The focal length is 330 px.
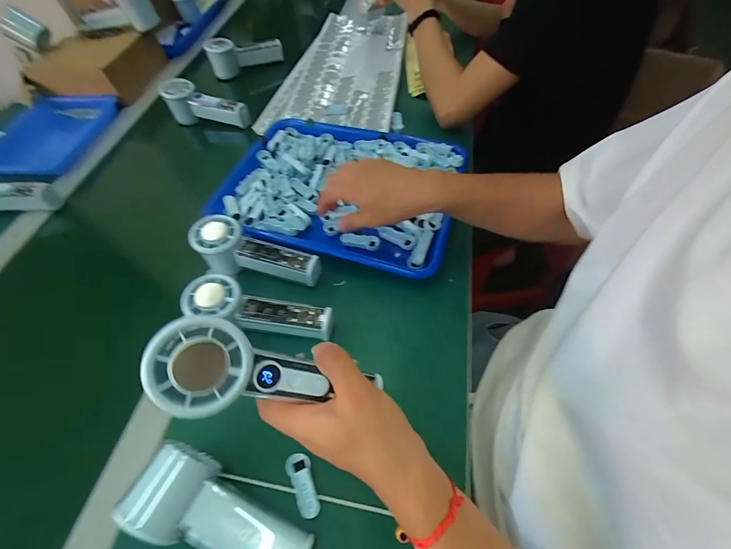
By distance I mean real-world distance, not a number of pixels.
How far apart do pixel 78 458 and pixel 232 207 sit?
2.050 feet

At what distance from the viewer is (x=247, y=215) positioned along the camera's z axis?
1.517 ft

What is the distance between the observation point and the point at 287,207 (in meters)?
0.465

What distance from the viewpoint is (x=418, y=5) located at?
2.543 feet

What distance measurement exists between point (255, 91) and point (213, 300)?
2.037 feet

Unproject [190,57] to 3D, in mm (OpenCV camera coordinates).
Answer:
(-349, -434, 653)

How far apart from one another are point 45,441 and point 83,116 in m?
0.610

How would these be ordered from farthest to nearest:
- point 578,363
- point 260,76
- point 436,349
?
point 260,76, point 436,349, point 578,363

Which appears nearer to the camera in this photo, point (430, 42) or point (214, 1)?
point (430, 42)

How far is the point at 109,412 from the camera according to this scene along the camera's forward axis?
706mm

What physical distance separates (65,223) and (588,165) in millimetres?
723

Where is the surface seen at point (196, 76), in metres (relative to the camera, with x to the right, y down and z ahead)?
(-0.353, -0.414, 0.683)

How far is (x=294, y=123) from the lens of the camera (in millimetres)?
567

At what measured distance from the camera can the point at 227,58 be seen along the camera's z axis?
65.4cm

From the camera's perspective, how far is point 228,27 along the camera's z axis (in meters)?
0.870

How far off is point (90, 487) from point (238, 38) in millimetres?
1142

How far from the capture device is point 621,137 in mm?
326

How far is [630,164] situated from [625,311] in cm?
16.1

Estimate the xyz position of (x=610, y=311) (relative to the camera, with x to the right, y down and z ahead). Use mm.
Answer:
(184, 28, 244)

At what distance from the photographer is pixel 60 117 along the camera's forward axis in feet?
1.982

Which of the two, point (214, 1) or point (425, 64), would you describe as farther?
point (214, 1)

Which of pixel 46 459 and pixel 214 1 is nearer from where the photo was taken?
pixel 46 459

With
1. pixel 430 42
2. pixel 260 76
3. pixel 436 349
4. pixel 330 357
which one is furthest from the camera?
pixel 260 76
